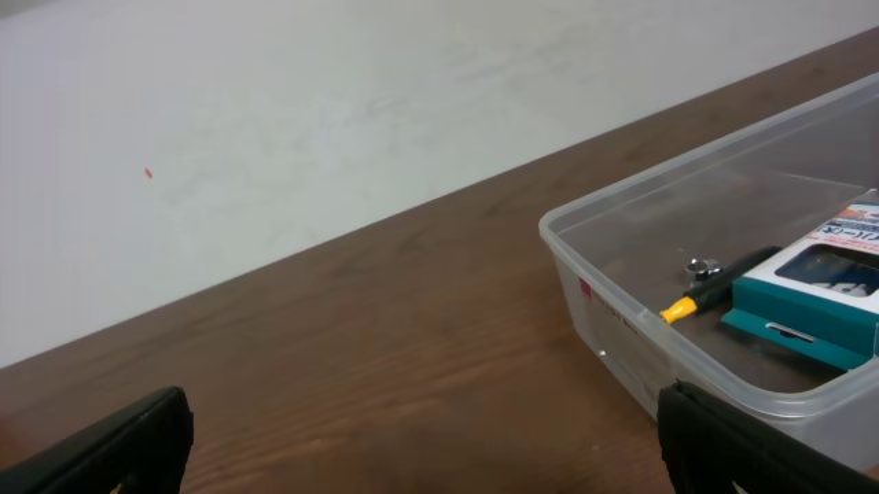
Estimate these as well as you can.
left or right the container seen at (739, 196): right
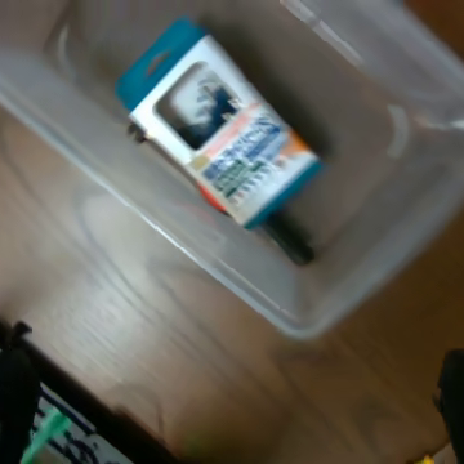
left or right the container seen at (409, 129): right
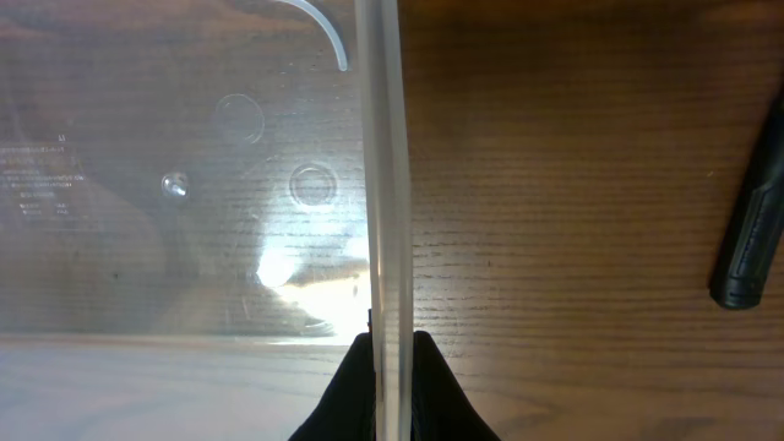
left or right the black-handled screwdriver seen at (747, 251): right
